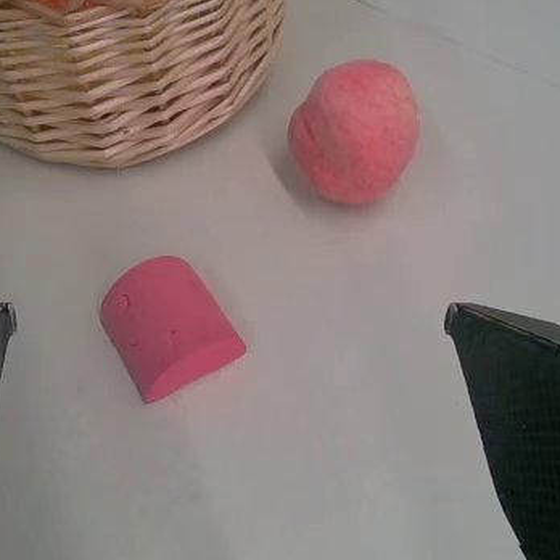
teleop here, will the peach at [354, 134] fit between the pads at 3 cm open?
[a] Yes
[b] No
[b]

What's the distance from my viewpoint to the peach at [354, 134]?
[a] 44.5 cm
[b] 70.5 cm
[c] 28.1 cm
[c]

